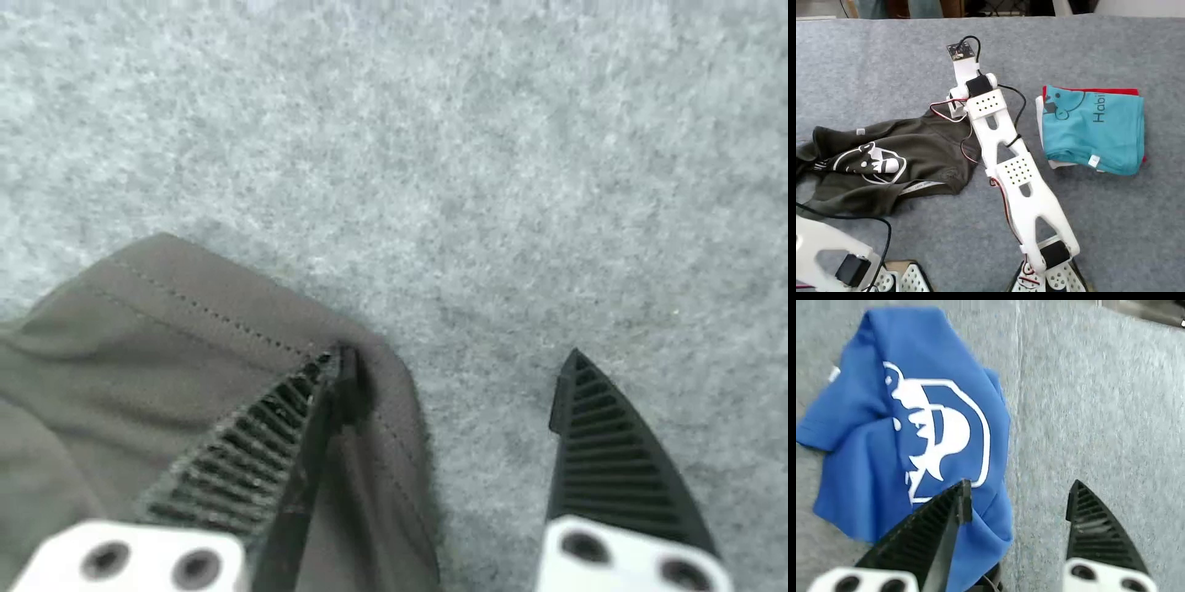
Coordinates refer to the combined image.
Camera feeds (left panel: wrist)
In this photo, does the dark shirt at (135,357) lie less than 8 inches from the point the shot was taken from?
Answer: Yep
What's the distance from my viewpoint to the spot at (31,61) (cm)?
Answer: The spot at (31,61) sits about 11.9 centimetres away.
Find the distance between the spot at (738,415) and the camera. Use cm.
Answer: 12.0 centimetres or so.
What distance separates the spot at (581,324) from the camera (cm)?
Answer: About 12.0 centimetres from the camera.
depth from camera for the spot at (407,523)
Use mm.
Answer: Close to 126 millimetres.
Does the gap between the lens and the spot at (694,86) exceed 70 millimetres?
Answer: Yep
